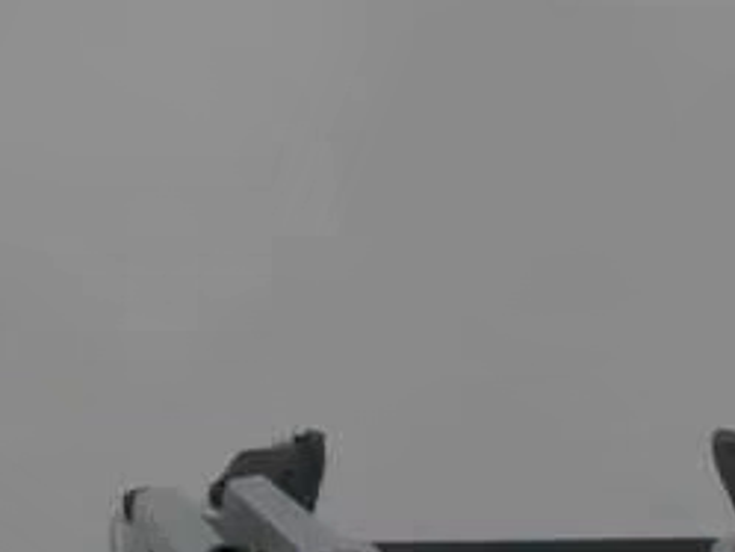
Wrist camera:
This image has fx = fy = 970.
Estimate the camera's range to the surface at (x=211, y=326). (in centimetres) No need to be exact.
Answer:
That's 60 centimeters.
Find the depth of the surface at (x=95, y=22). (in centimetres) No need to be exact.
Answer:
Its depth is about 57 centimeters.
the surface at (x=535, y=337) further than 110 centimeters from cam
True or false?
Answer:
false
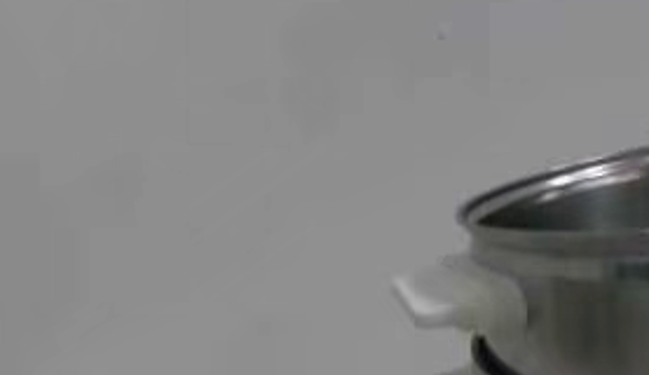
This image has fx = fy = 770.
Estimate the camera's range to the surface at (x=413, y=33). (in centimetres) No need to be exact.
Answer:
That's 67 centimeters.
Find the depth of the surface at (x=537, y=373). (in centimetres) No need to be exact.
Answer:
Its depth is about 34 centimeters.
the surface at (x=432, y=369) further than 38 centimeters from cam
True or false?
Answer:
true
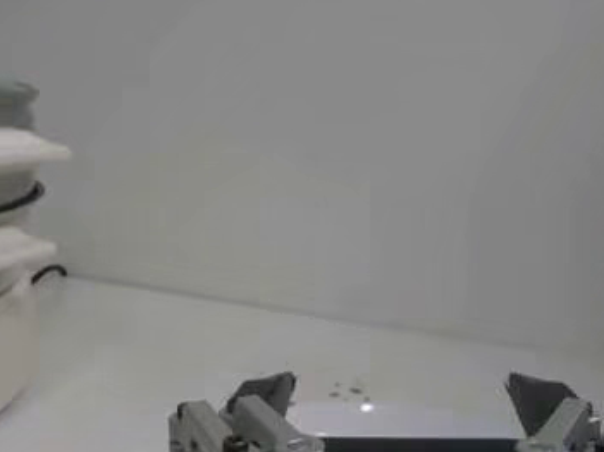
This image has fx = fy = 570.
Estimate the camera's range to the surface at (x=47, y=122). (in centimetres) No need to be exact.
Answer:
That's 68 centimeters.
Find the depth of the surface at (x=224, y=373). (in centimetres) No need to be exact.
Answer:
Its depth is about 49 centimeters.
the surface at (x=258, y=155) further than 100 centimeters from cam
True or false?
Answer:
false
